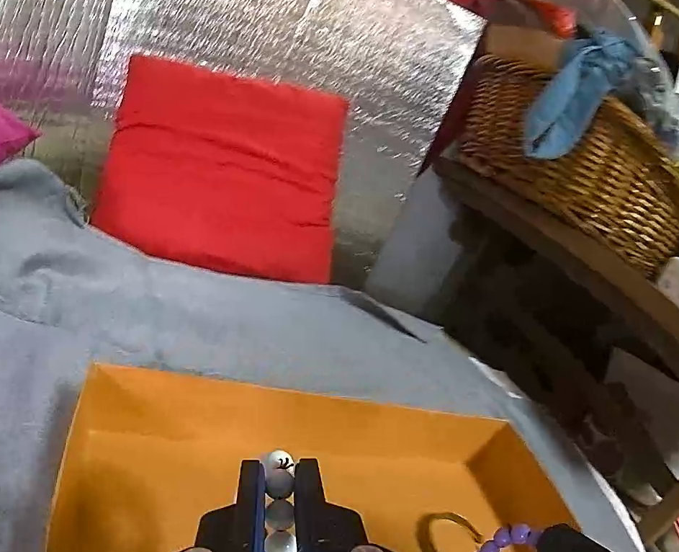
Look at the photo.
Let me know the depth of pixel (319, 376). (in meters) 0.438 m
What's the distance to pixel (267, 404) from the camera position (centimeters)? 28.9 cm
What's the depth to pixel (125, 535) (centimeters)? 19.7 cm
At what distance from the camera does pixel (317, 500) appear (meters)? 0.095 m
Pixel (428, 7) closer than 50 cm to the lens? No
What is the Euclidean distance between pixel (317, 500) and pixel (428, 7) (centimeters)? 91.2 cm
